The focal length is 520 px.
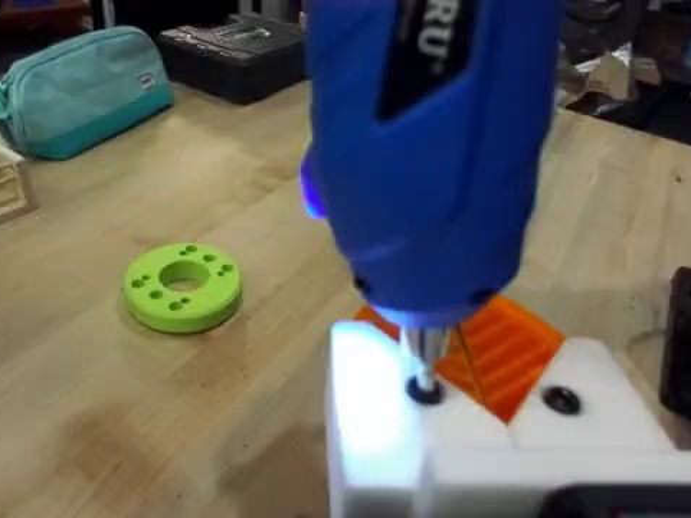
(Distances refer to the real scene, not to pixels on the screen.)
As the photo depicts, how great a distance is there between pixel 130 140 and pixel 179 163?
0.08 meters

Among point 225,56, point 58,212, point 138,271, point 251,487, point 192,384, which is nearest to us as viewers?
point 251,487

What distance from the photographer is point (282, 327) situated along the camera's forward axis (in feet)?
1.30

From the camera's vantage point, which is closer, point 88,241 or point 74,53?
point 88,241

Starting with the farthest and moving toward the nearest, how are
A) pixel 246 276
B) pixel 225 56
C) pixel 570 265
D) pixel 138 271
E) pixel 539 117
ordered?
pixel 225 56
pixel 570 265
pixel 246 276
pixel 138 271
pixel 539 117

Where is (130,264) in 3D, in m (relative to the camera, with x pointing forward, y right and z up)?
(0.429, -0.181, -0.004)

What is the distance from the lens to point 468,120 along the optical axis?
109 mm

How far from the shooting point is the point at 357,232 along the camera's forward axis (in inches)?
5.11

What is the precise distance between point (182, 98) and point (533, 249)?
0.49 meters

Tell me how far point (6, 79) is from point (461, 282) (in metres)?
0.54

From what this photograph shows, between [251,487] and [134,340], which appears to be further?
[134,340]

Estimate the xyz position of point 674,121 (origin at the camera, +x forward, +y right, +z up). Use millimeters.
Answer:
(1558, 928, 389)

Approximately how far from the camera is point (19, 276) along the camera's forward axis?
0.40 m

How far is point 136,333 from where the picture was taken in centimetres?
37.0

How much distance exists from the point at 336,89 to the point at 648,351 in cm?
42.5

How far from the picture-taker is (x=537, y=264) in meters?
0.52

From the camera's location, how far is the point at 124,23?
2.39 m

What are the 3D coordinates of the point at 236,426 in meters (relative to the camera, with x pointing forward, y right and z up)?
(0.324, -0.068, -0.105)

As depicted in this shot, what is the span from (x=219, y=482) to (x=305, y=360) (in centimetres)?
10.8

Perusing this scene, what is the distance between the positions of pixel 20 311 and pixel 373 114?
1.180ft

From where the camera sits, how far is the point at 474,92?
0.351 feet

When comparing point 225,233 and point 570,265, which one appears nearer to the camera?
point 225,233

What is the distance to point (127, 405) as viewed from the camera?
32.3 cm
